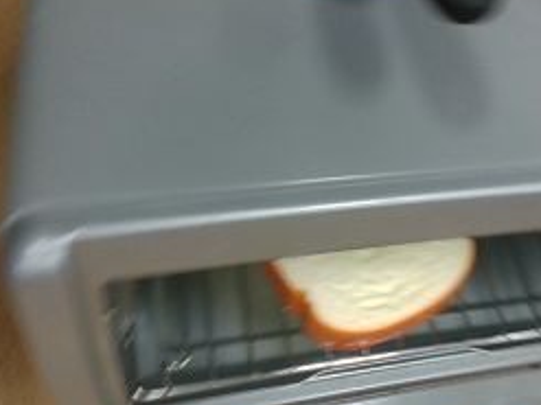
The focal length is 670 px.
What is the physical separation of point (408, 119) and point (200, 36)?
83 millimetres

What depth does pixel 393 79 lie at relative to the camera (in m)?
0.250

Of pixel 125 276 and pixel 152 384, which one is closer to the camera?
pixel 125 276

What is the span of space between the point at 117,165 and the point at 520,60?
15.9 cm

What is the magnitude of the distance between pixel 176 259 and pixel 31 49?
0.305 ft

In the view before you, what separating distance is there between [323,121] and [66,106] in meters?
0.088

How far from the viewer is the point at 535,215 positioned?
0.791ft

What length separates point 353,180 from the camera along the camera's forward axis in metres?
0.229

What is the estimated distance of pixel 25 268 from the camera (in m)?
0.213

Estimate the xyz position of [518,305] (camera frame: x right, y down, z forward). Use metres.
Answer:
(0.146, 0.061, 0.389)

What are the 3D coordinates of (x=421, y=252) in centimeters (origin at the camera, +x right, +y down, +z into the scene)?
(7.3, 2.4, 31.8)

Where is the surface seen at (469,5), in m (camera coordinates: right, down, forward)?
(0.056, -0.055, 0.185)

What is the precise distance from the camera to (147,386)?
1.013ft

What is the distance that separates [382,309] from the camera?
12.02 inches

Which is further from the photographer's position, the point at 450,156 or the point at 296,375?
the point at 296,375

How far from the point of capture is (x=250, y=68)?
0.247 meters

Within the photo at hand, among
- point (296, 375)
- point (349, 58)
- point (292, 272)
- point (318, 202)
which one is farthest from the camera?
point (296, 375)

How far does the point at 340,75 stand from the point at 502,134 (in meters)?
0.064

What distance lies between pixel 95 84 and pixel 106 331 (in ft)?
0.295

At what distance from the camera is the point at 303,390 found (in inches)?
13.89

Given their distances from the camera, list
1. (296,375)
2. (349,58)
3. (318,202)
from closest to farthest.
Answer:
(318,202) → (349,58) → (296,375)

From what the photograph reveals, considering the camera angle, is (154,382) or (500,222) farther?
(154,382)

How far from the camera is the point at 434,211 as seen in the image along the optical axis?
0.233 m
